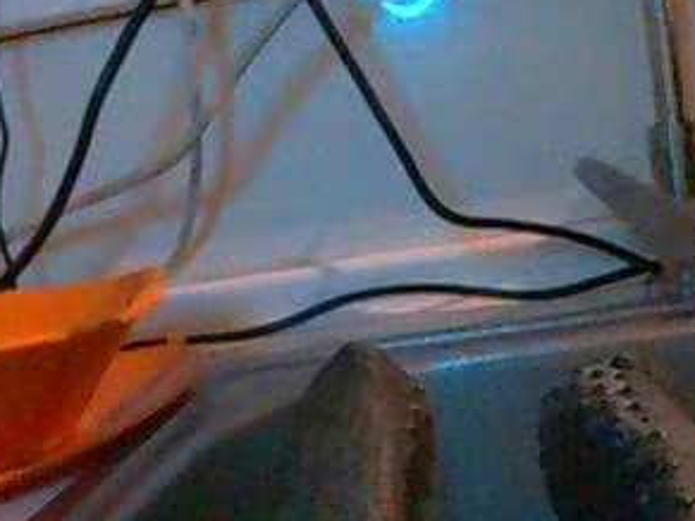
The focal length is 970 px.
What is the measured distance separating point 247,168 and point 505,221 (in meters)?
0.16

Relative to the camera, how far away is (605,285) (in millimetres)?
518

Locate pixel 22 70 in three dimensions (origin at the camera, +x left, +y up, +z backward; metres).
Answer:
(0.186, 0.108, -0.577)

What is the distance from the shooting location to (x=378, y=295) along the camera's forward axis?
0.55 m

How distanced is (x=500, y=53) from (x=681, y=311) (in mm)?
175

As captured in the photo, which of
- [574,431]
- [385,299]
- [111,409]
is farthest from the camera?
[385,299]

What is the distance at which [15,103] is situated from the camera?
582mm

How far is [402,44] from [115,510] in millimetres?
303

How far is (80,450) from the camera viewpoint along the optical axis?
402 millimetres

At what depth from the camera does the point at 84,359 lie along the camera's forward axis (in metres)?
0.40

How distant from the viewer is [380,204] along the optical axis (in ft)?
1.85

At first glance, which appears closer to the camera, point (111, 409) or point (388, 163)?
point (111, 409)

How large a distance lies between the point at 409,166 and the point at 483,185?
86mm

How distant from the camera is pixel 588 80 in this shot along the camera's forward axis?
20.55 inches

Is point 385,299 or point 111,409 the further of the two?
point 385,299

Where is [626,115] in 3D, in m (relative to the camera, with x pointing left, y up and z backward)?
(-0.152, 0.079, -0.520)

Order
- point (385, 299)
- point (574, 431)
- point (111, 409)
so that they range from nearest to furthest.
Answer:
point (574, 431)
point (111, 409)
point (385, 299)

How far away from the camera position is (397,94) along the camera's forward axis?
54.8cm

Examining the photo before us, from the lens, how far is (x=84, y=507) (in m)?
0.36

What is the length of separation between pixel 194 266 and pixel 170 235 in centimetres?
2.3

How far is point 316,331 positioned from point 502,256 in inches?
4.46

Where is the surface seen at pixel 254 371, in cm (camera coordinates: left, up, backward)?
(4.7, -5.7, -49.3)
